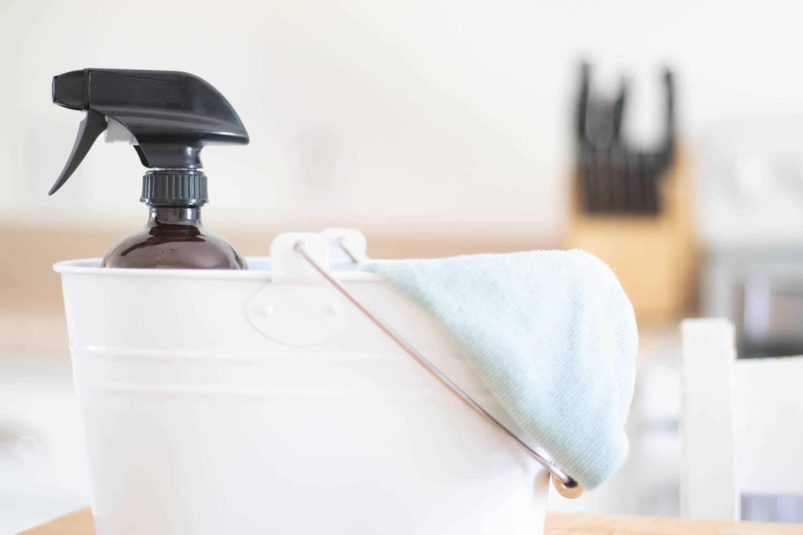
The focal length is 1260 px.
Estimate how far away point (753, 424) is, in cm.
84.4
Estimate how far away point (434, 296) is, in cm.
56.2
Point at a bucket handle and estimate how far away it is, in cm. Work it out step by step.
Pixel: (449, 384)
Edges: (295, 242), (580, 495)
Span in the image = √((580 − 295)² + (495 − 242)²) = 381 px
True span ≈ 17.3 cm
Distance = focal length × true span ÷ span in the image = 1260 × 17.3 ÷ 381 = 57.2 cm
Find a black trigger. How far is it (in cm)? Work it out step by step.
Pixel: (81, 145)
Edges: (52, 194), (100, 113)
Span in the image = √((100 − 52)² + (194 − 113)²) = 94 px
True span ≈ 4.7 cm
Distance = focal length × true span ÷ span in the image = 1260 × 4.7 ÷ 94 = 63.0 cm
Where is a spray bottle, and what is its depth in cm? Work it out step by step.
Pixel: (160, 149)
Edges: (122, 71), (202, 268)
Span in the image = √((202 − 122)² + (268 − 71)²) = 213 px
True span ≈ 10.5 cm
Distance = focal length × true span ÷ span in the image = 1260 × 10.5 ÷ 213 = 62.1 cm
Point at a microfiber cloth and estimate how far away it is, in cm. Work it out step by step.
Pixel: (539, 344)
Edges: (452, 257), (625, 455)
Span in the image = √((625 − 452)² + (455 − 257)²) = 263 px
True span ≈ 11.8 cm
Distance = focal length × true span ÷ span in the image = 1260 × 11.8 ÷ 263 = 56.5 cm
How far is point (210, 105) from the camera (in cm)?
62.5
